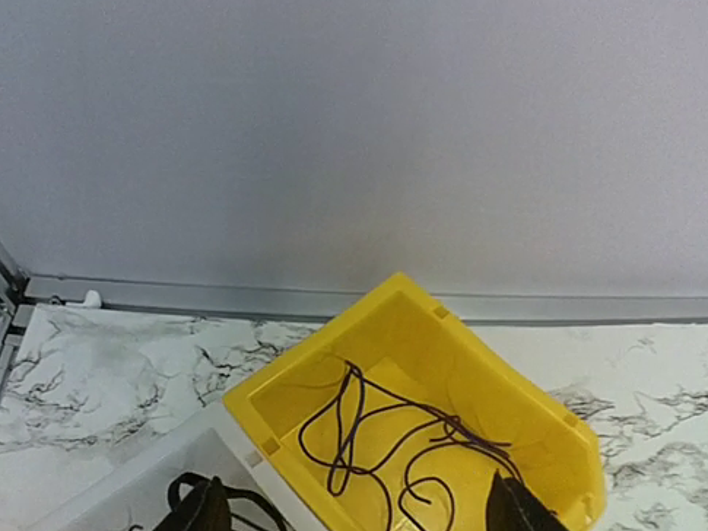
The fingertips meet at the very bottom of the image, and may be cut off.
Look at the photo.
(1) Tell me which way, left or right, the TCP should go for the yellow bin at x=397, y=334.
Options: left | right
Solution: right
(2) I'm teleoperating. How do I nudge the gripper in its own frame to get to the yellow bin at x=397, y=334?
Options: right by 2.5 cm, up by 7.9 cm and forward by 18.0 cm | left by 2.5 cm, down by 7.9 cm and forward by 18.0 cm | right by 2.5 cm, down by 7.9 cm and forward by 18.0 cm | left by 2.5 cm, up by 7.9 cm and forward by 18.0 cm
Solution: right by 2.5 cm, down by 7.9 cm and forward by 18.0 cm
